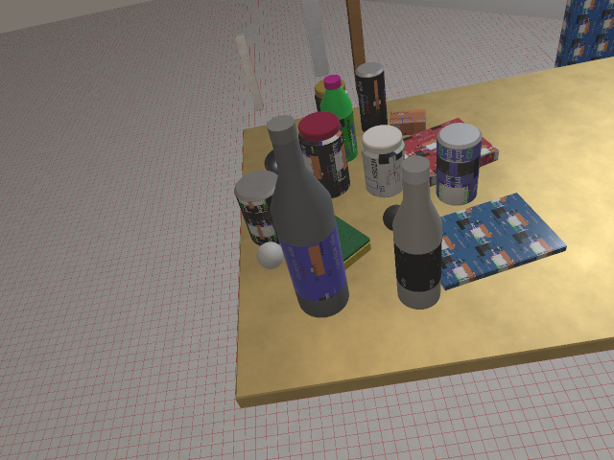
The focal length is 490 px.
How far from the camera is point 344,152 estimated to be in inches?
32.58

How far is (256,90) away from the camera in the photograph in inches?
112.93

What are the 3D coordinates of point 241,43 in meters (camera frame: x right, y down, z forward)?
(-0.359, -1.019, 2.669)

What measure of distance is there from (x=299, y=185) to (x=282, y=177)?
0.070 ft

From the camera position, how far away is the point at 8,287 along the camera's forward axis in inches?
88.10

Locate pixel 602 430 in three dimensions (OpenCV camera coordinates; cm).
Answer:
(83.3, 56.7, 138.0)

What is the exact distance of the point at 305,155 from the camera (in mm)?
816

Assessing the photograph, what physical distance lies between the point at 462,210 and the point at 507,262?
121 millimetres

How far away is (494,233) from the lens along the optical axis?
73.5cm

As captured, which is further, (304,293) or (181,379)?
(181,379)

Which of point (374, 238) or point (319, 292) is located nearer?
point (319, 292)

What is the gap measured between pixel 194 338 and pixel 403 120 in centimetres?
125.5

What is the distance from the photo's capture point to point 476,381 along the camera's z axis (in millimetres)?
1542

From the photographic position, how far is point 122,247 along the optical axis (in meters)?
2.292

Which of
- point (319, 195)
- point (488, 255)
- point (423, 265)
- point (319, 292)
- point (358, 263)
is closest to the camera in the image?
point (319, 195)

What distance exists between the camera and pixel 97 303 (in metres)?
2.068

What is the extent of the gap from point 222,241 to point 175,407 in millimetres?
773
